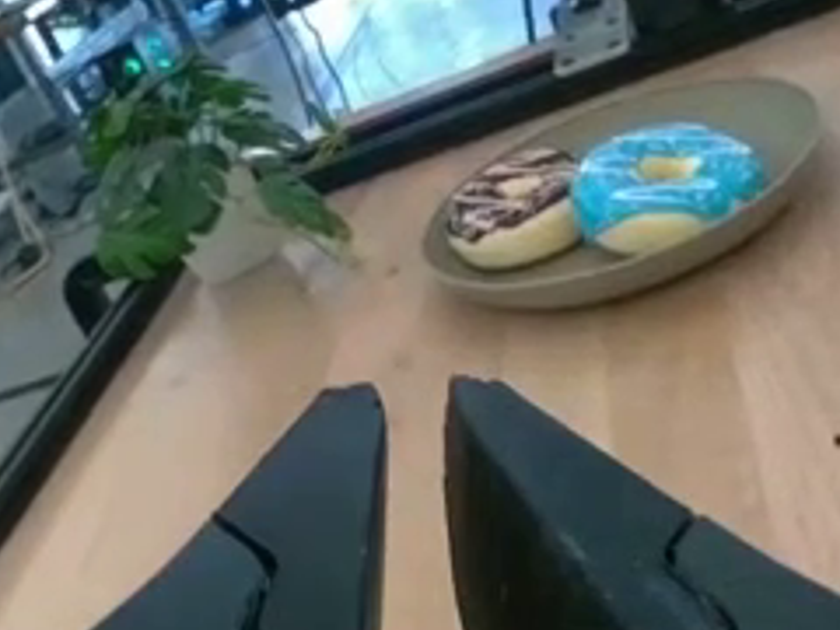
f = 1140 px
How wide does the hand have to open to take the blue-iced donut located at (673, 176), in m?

About 0.078 meters.

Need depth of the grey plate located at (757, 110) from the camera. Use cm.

Somewhere near 56.8 centimeters.

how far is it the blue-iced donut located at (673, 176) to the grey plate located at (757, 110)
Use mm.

Around 105 millimeters.

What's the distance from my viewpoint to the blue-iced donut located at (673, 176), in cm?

About 49.5 centimeters.

